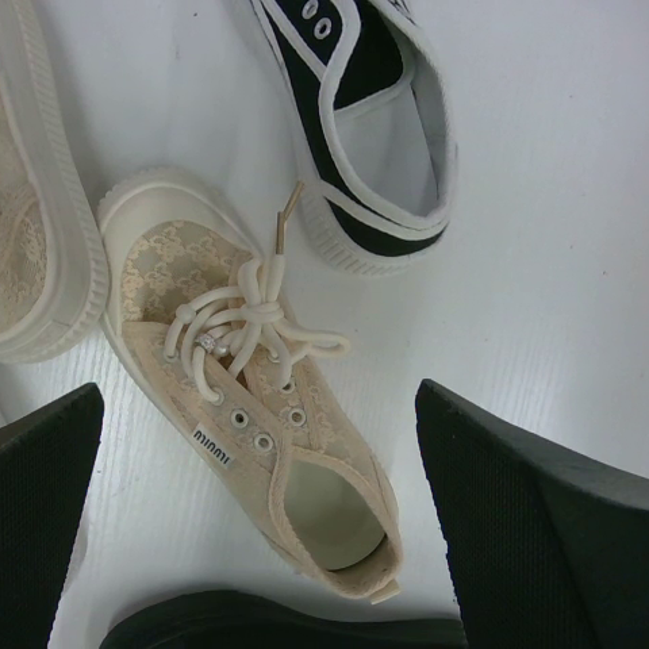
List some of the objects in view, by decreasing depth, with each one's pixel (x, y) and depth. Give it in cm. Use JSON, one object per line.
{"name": "black and white sneaker", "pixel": [375, 146], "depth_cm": 29.7}
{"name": "beige lace sneaker", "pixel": [200, 321], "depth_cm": 25.5}

